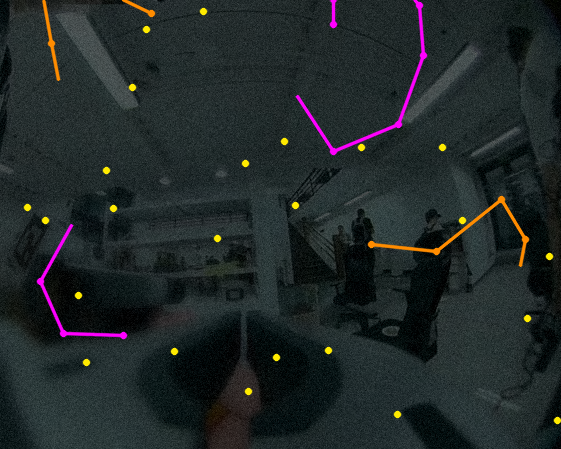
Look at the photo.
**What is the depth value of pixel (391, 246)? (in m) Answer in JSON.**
{"value_m": 3.83}

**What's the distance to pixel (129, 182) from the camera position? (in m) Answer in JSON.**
{"value_m": 2.08}

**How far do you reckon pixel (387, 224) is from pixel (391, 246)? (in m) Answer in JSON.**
{"value_m": 0.59}

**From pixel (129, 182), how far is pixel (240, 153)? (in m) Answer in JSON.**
{"value_m": 2.03}

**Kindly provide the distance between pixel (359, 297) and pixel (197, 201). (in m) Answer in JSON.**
{"value_m": 2.41}

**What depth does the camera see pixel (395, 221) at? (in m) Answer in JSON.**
{"value_m": 3.89}

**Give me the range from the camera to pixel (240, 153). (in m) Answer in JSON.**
{"value_m": 2.52}

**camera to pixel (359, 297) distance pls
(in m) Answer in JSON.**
{"value_m": 2.06}

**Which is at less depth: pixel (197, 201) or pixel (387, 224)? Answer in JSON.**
{"value": "pixel (197, 201)"}

